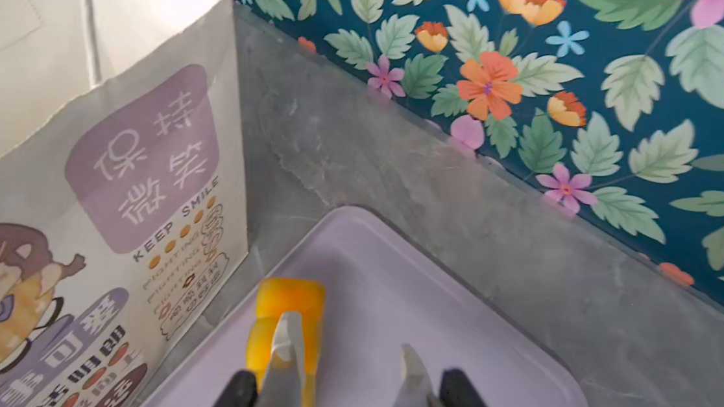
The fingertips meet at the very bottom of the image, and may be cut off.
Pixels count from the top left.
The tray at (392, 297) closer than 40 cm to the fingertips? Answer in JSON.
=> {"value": true}
